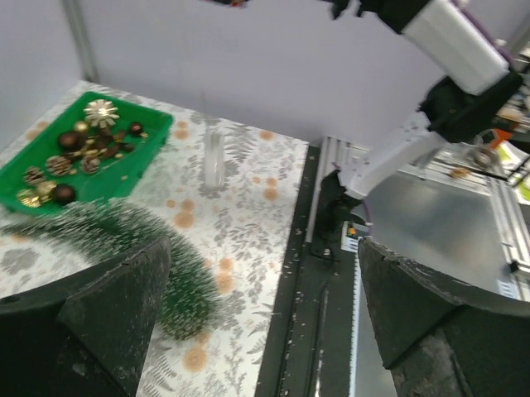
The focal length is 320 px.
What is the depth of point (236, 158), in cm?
86.3
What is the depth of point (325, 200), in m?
0.680
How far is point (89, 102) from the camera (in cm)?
83.3
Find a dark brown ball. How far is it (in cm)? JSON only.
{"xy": [63, 193], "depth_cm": 66.6}
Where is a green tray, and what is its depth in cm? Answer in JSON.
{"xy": [103, 181], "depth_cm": 74.6}
